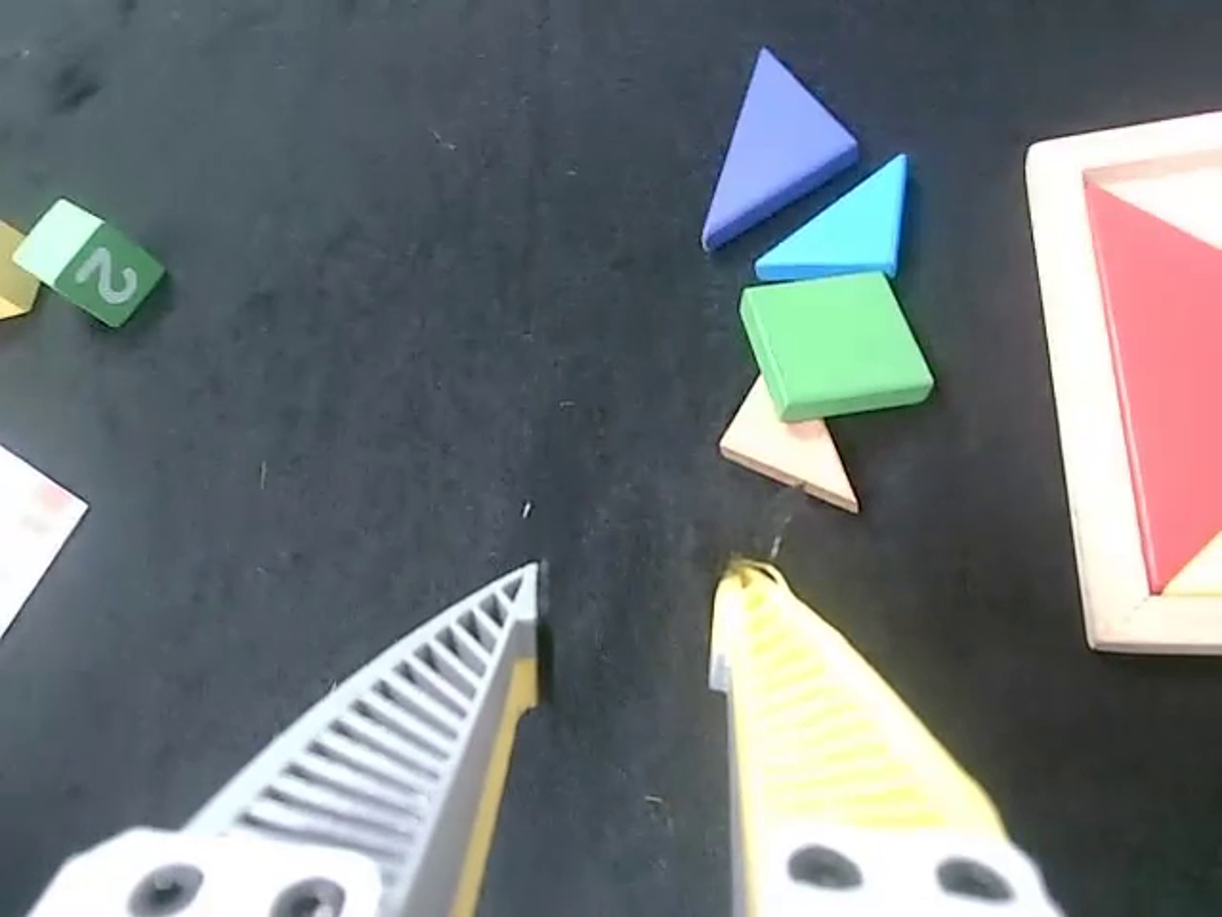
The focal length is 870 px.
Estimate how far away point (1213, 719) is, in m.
0.158
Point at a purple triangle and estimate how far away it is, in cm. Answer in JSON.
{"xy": [781, 142], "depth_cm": 23.4}
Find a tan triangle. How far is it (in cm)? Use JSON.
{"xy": [793, 461], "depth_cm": 19.4}
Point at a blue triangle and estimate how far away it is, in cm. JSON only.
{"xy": [841, 230], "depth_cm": 21.0}
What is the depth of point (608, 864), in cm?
18.3
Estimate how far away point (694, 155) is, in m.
0.257
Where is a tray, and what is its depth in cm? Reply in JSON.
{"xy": [1062, 381], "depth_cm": 18.9}
